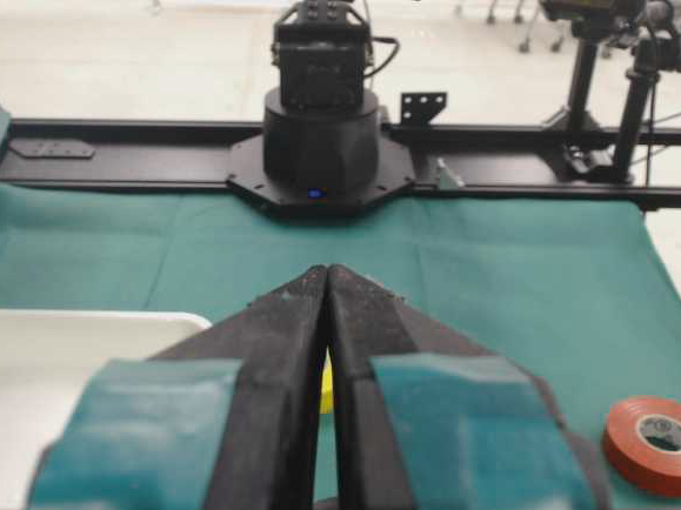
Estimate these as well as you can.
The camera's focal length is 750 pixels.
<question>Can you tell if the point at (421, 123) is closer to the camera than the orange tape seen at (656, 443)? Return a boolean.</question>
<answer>False</answer>
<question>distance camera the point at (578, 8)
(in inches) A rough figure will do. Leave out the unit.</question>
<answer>30</answer>
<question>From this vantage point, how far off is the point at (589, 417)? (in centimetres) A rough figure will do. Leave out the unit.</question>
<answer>54</answer>
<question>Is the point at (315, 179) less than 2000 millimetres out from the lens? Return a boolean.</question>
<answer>True</answer>
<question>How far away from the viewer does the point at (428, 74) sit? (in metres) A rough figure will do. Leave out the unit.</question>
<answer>3.58</answer>
